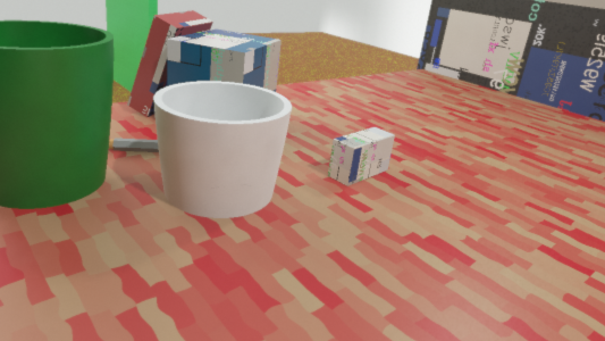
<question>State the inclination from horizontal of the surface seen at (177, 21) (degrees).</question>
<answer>19</answer>
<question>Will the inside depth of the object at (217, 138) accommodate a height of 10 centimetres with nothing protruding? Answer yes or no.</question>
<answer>no</answer>
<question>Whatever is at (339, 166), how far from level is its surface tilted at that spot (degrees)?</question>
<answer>90</answer>
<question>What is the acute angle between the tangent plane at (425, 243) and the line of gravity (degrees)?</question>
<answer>90</answer>
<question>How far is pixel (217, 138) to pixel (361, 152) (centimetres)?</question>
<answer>13</answer>
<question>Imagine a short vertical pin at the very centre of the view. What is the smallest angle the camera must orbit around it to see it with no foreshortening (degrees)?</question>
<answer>26</answer>
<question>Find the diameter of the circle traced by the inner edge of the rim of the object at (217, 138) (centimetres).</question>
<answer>8</answer>
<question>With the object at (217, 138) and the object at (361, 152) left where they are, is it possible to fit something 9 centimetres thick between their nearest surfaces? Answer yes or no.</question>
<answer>no</answer>
